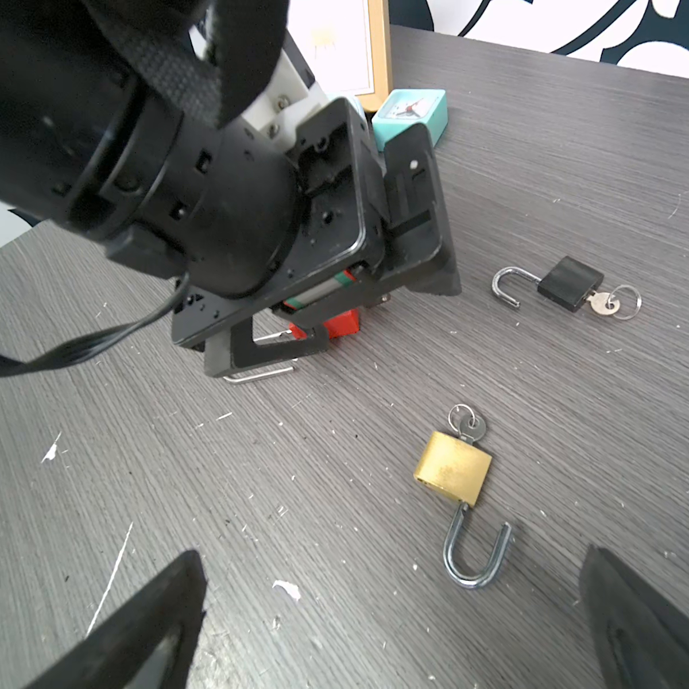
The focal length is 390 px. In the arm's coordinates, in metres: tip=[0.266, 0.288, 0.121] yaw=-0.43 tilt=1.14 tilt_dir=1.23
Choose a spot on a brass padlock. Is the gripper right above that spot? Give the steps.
Brass padlock: at (454, 468)
Where the gripper would land: (439, 615)
Error right in the picture ≈ 0.014 m
Error up in the picture ≈ 0.060 m
Picture right, in the arm's axes = (cos(yaw), sin(yaw)) = (cos(-0.43), sin(-0.43)) = (0.909, -0.417)
Picture up, in the arm's axes = (-sin(yaw), cos(yaw)) = (0.417, 0.909)
Move = error right × picture right + error up × picture up = 0.014 × (0.909, -0.417) + 0.060 × (0.417, 0.909) = (0.038, 0.049) m
New position = tip + move = (0.266, 0.288) + (0.038, 0.049) = (0.304, 0.337) m
Distance to move = √(0.038² + 0.049²) = 0.062 m
Lined up (within 0.02 m)? 0.062 ≥ 0.02, so no
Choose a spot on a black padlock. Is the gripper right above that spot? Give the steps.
Black padlock: at (571, 283)
Where the gripper would land: (439, 615)
Error right in the picture ≈ 0.103 m
Error up in the picture ≈ 0.169 m
Picture right, in the arm's axes = (cos(yaw), sin(yaw)) = (cos(-0.43), sin(-0.43)) = (0.909, -0.417)
Picture up, in the arm's axes = (-sin(yaw), cos(yaw)) = (0.417, 0.909)
Move = error right × picture right + error up × picture up = 0.103 × (0.909, -0.417) + 0.169 × (0.417, 0.909) = (0.164, 0.111) m
New position = tip + move = (0.266, 0.288) + (0.164, 0.111) = (0.430, 0.399) m
Distance to move = √(0.164² + 0.111²) = 0.198 m
Lined up (within 0.02 m)? 0.198 ≥ 0.02, so no
